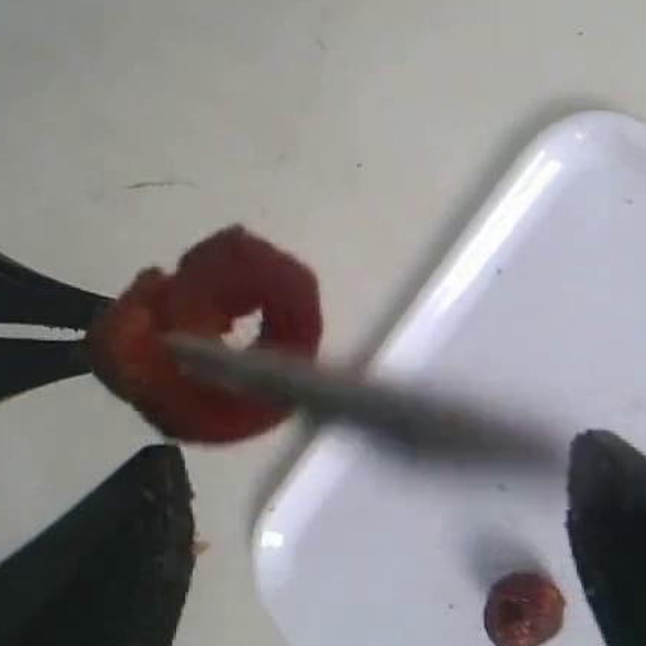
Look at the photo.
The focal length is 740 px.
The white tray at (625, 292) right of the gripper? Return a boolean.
True

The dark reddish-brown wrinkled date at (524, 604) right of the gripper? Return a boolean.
True

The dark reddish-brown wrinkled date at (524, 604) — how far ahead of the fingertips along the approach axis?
10.5 centimetres along the approach axis.

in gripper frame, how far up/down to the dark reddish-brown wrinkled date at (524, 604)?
It's 12.2 centimetres down in the gripper's frame.

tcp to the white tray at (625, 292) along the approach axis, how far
15.2 centimetres from the fingertips.

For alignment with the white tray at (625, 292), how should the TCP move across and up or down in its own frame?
Move the gripper 9.4 centimetres right and 2.3 centimetres down.

